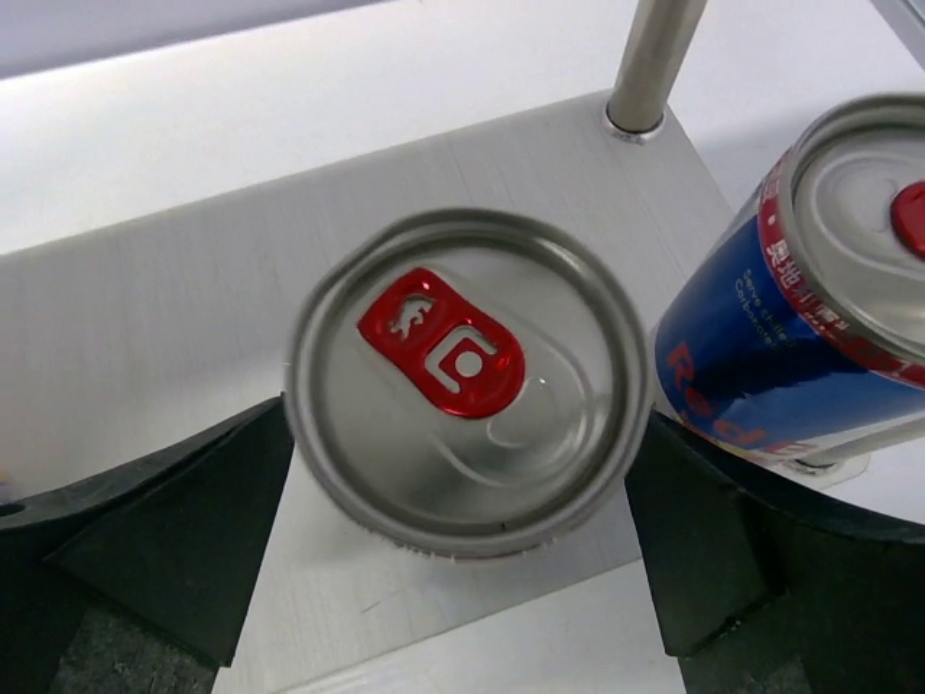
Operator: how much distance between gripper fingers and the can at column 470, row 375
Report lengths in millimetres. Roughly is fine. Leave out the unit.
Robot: 41
